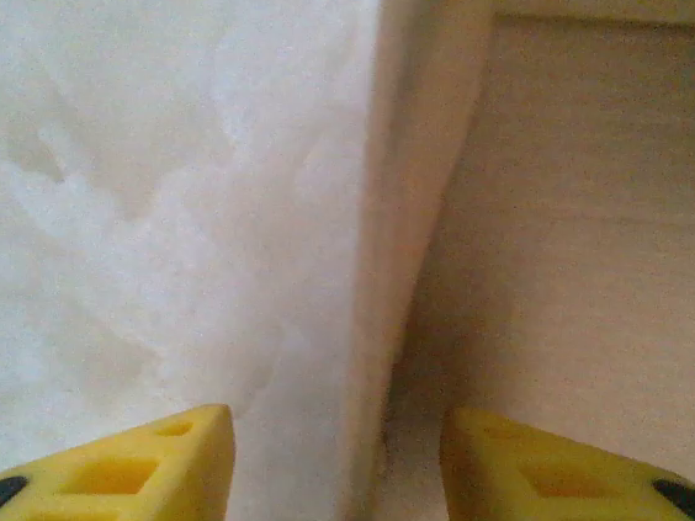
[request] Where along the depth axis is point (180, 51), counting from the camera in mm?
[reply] 90
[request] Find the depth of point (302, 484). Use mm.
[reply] 112
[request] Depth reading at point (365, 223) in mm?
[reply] 95
